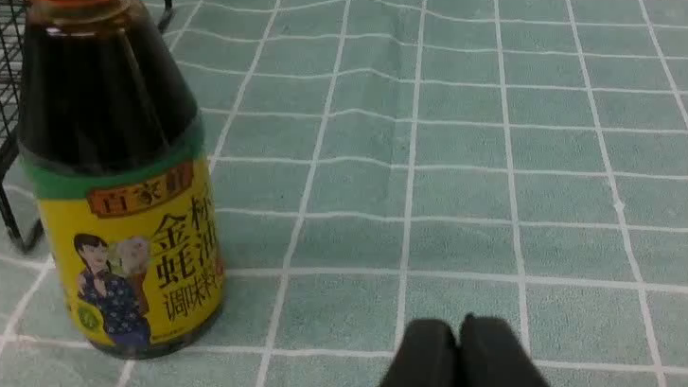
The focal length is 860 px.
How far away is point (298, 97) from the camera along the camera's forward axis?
1.522 feet

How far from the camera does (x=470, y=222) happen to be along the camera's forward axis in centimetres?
38.1

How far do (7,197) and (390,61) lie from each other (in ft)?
0.713

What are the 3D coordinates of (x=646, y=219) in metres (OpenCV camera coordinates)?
(0.137, 0.012, 0.380)

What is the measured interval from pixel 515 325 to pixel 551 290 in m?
0.025

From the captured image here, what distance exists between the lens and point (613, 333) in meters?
0.328

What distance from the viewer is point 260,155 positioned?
42.5 cm

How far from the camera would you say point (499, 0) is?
552mm

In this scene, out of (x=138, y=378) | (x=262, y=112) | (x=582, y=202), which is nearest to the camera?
(x=138, y=378)

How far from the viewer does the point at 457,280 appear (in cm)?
35.3

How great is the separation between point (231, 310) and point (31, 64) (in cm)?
12.9

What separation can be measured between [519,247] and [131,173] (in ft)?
0.564

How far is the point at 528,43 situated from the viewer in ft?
1.661

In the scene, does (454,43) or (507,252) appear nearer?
(507,252)

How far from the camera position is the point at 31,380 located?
32.5 centimetres

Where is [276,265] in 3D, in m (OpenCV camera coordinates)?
(-0.028, 0.030, 0.365)

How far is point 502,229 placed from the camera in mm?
377

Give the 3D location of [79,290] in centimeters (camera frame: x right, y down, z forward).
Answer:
(-8.9, 3.3, 30.5)

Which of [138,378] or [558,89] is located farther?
[558,89]

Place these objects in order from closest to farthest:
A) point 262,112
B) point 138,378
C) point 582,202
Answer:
point 138,378
point 582,202
point 262,112

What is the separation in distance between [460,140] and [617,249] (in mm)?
102

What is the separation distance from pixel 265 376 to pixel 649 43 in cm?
32.3

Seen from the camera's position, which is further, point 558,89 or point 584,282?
point 558,89
